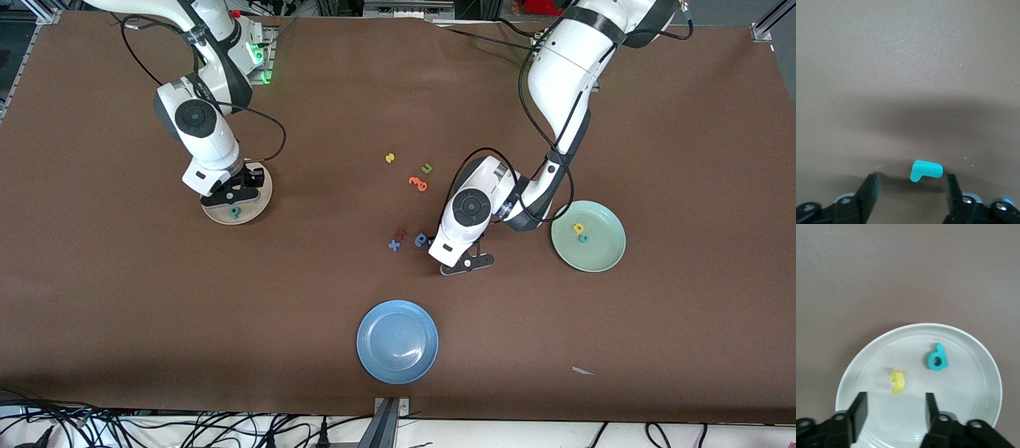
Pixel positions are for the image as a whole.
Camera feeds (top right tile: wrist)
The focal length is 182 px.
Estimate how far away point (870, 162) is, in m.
0.157
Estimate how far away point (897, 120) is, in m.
0.149
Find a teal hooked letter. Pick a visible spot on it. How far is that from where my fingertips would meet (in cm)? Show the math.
Where the fingertips would meet: at (911, 182), depth ≈ 16.4 cm
Teal hooked letter: at (926, 170), depth ≈ 14.9 cm
Ahead = object depth − fingertip depth = 14.9 − 16.4 = -1.5 cm
Right of the fingertips ≈ 1.3 cm
Down from the fingertips ≈ -1.6 cm
Straight-line distance = √(ahead² + right² + down²) = √((-1.5)² + 1.3² + (-1.6)²) = 2.5 cm
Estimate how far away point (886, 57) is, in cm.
14.0
